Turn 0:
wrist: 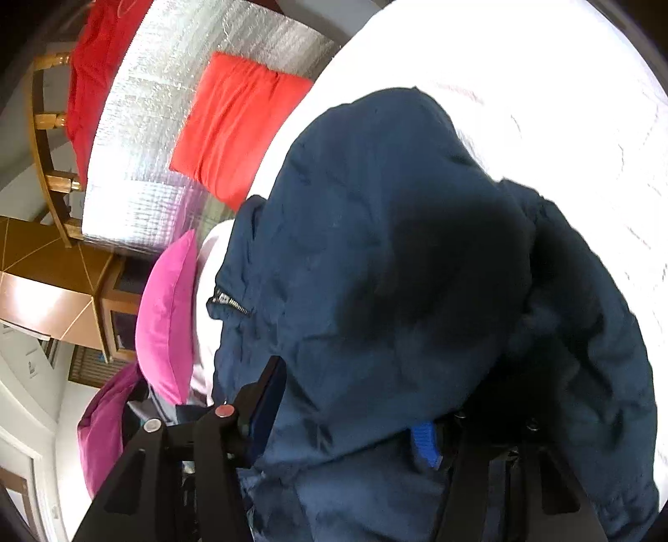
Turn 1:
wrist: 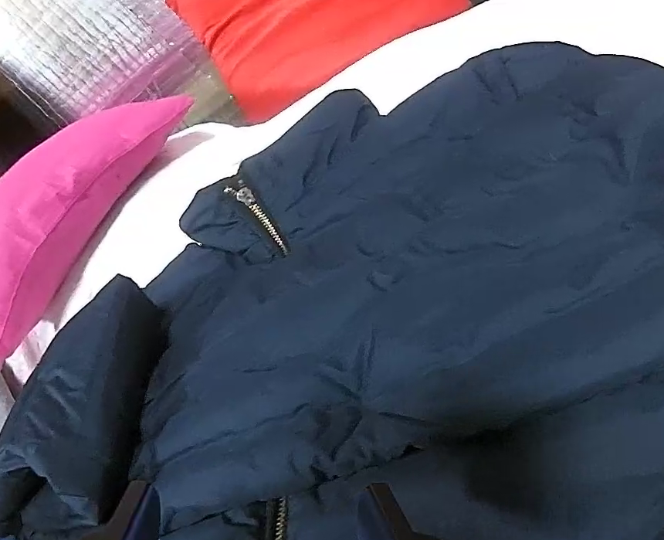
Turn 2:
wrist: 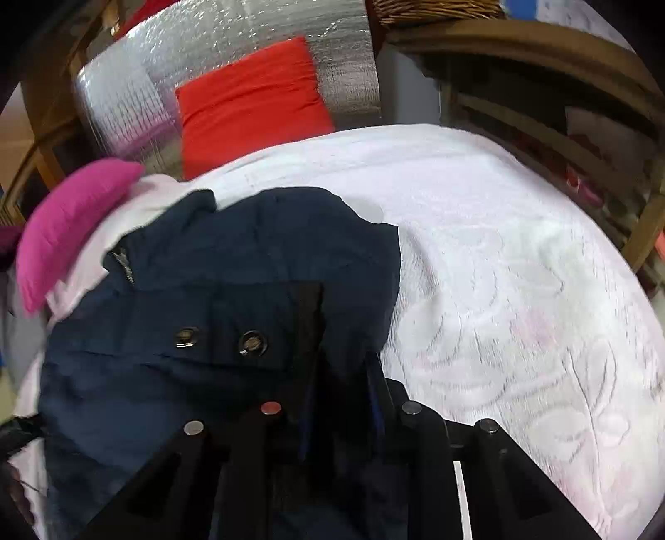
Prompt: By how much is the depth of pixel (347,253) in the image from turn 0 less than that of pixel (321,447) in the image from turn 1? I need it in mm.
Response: 34 millimeters.

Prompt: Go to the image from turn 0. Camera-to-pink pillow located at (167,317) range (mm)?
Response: 441 millimeters.

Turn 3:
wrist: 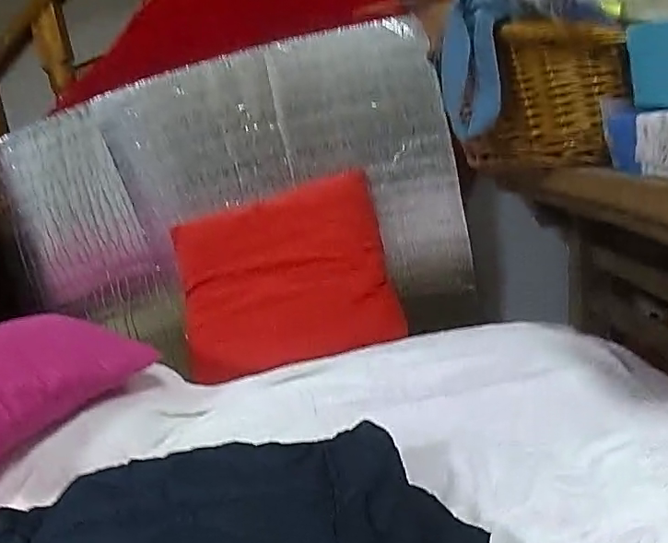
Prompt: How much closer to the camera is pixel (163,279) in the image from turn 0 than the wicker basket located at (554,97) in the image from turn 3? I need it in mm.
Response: 301 millimeters.

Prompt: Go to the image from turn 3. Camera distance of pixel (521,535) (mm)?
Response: 430 millimeters.

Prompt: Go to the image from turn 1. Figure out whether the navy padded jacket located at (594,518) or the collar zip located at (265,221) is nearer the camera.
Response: The navy padded jacket.

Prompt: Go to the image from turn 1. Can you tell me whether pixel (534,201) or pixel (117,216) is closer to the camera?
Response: Pixel (534,201).

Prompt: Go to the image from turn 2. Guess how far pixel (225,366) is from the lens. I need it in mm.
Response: 125 millimeters.

